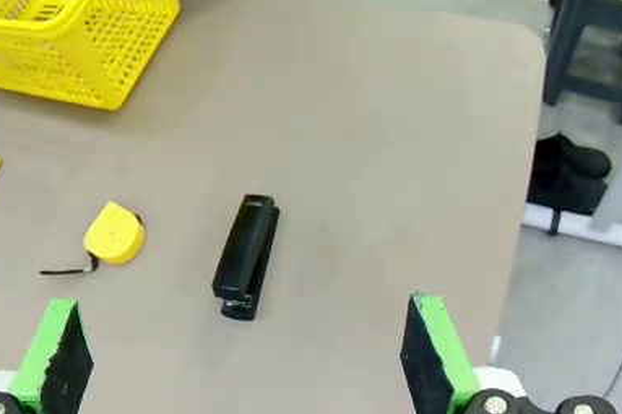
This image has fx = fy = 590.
Find the true width of the stapler.
roughly 4.2 centimetres
